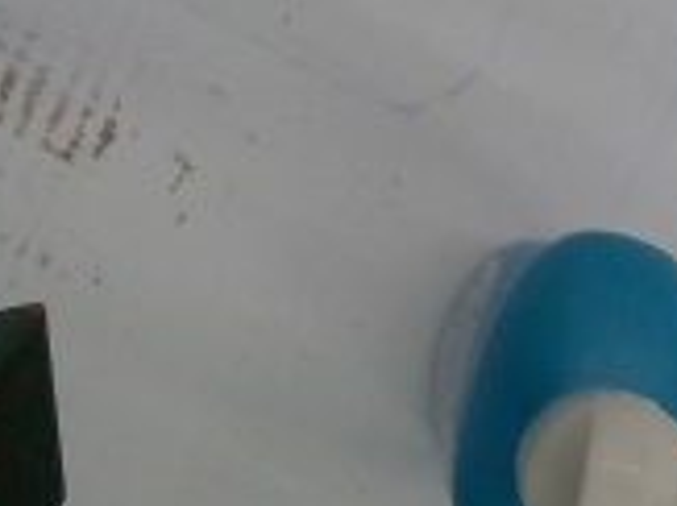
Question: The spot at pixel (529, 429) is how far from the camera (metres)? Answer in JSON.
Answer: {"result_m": 0.171}

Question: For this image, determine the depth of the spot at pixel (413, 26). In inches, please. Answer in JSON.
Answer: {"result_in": 14.0}

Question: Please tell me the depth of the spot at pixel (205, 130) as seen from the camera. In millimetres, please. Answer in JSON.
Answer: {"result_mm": 359}

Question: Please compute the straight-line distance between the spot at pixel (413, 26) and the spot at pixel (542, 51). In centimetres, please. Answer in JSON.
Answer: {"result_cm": 5.1}

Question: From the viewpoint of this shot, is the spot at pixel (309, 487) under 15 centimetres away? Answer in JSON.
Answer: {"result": false}

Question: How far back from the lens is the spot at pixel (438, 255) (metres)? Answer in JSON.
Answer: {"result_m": 0.353}

